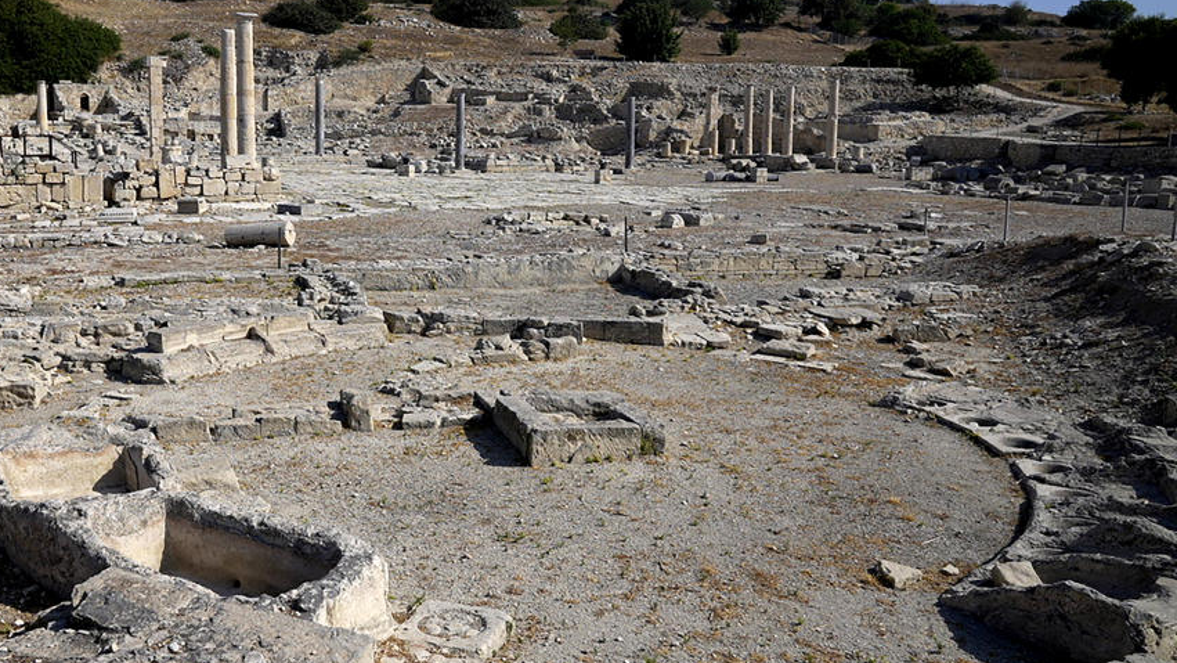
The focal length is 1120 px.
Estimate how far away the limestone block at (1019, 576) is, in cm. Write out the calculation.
Opposite edges: (990, 576), (1038, 574)
Actual size ≈ 31.3 cm
Size in the image = √((1038 - 990)² + (576 - 574)²) = 48 px
Depth = focal length · actual size / size in the image = 1120 · 31.3 / 48 = 730.3 cm
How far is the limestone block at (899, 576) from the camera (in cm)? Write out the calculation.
Opposite edges: (870, 568), (919, 581)
Actual size ≈ 35.2 cm
Size in the image = √((919 - 870)² + (581 - 568)²) = 51 px
Depth = focal length · actual size / size in the image = 1120 · 35.2 / 51 = 773.0 cm
